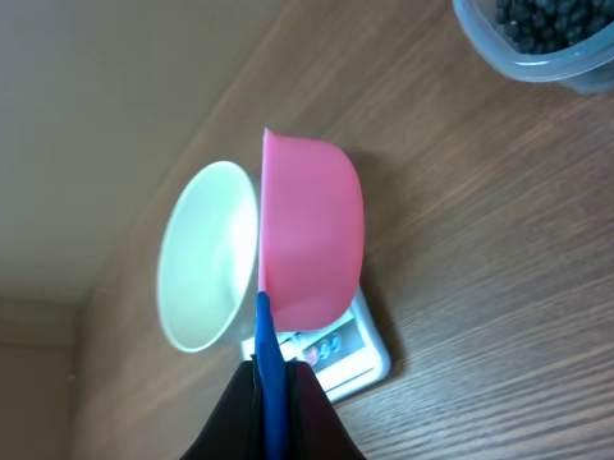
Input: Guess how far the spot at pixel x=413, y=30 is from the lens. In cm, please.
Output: About 36.8 cm.
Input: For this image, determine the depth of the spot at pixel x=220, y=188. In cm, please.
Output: About 39.4 cm.
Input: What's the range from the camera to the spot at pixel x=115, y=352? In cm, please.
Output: About 74.3 cm.
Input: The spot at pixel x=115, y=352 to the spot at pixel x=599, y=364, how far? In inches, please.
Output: About 29.2 in.
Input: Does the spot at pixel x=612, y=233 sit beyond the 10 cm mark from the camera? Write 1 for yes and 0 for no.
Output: 1
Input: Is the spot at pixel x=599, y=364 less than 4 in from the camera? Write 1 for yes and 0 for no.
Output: 0
